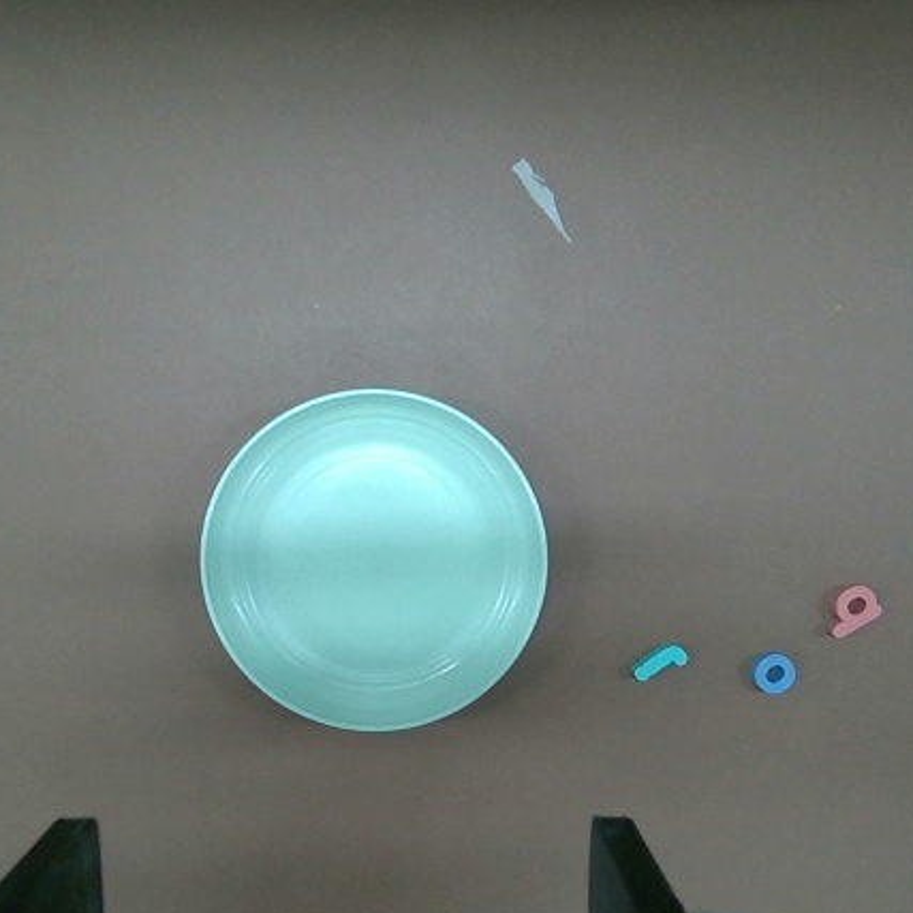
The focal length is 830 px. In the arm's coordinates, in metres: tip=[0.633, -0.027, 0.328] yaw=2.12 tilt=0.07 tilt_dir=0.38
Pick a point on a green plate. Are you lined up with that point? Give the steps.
Green plate: at (375, 563)
Where the gripper would land: (389, 541)
Gap right in the image: about -0.008 m
Gap up in the image: about -0.014 m
Image right, in the arm's axes = (cos(yaw), sin(yaw)) = (cos(2.12), sin(2.12)) = (-0.522, 0.853)
Image up, in the arm's axes = (-sin(yaw), cos(yaw)) = (-0.853, -0.522)
Move = gap right * image right + gap up * image up = -0.008 * (-0.522, 0.853) + (-0.014) * (-0.853, -0.522) = (0.016, 0.000) m
Goal = tip + move = (0.633, -0.027) + (0.016, 0.000) = (0.649, -0.027) m
Distance to move = sqrt(0.016^2 + 0.000^2) = 0.016 m
Lined up (within 0.02 m)? 0.016 < 0.02, so yes
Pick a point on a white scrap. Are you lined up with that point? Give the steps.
White scrap: at (544, 197)
Where the gripper would land: (389, 541)
Gap right in the image: about 0.091 m
Gap up in the image: about 0.195 m
Image right, in the arm's axes = (cos(yaw), sin(yaw)) = (cos(2.12), sin(2.12)) = (-0.522, 0.853)
Image up, in the arm's axes = (-sin(yaw), cos(yaw)) = (-0.853, -0.522)
Move = gap right * image right + gap up * image up = 0.091 * (-0.522, 0.853) + 0.195 * (-0.853, -0.522) = (-0.214, -0.024) m
Goal = tip + move = (0.633, -0.027) + (-0.214, -0.024) = (0.419, -0.051) m
Distance to move = sqrt((-0.214)^2 + (-0.024)^2) = 0.215 m
Lined up (within 0.02 m)? 0.215 >= 0.02, so no
